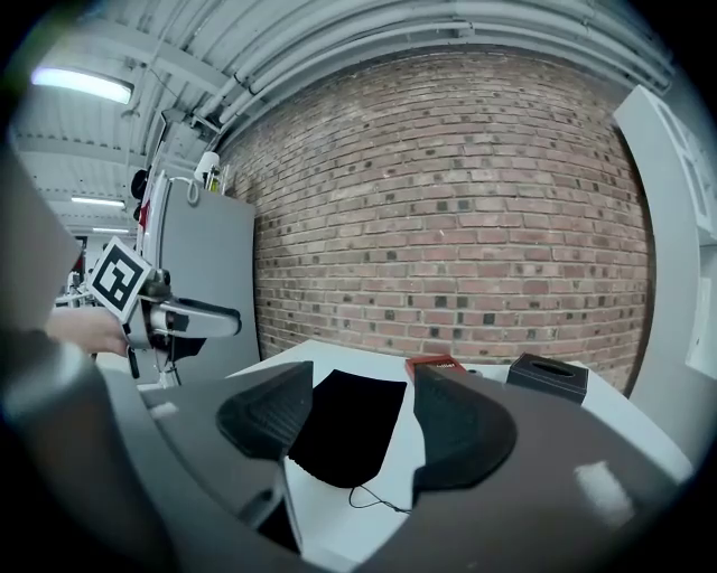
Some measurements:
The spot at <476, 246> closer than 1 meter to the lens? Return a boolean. true
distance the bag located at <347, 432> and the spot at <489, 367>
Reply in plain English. I get 0.522 meters.
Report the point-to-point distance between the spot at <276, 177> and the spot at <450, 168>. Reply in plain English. Straight line: 0.955 meters.
